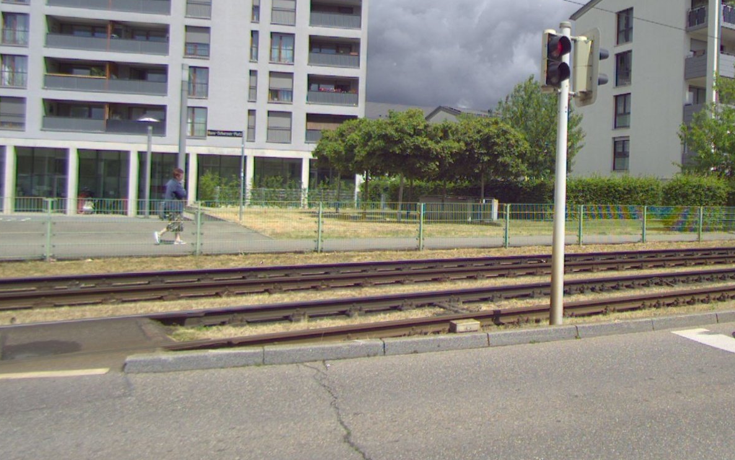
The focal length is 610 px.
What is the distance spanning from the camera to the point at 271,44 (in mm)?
45361

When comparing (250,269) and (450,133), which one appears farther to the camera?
(450,133)

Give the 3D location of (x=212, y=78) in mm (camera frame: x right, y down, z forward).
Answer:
(-11012, -10537, 45207)

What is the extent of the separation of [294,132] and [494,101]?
19582 mm

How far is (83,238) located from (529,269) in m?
9.91

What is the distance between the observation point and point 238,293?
31.0 feet

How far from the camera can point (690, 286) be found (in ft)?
33.6

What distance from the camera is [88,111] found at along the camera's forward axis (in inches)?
1867

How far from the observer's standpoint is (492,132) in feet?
75.3

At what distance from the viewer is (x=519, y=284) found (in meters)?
9.30

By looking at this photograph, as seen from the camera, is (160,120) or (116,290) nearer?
(116,290)

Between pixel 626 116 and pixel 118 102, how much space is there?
36.2 metres

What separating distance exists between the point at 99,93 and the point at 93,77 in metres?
1.23

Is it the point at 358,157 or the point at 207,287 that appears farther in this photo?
the point at 358,157

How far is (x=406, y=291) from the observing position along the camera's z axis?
9695 mm

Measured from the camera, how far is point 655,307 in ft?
25.7

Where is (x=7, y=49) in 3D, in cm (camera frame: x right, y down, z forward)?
(-2429, -1198, 4476)

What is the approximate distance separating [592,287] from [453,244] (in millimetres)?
5645

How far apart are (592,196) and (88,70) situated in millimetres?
35933

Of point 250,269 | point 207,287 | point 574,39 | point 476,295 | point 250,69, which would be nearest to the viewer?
point 574,39

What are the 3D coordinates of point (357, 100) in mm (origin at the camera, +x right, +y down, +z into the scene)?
(-661, -9284, 45595)

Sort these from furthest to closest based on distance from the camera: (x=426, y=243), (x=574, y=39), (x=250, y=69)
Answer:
(x=250, y=69)
(x=426, y=243)
(x=574, y=39)

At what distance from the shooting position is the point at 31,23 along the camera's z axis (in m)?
44.6
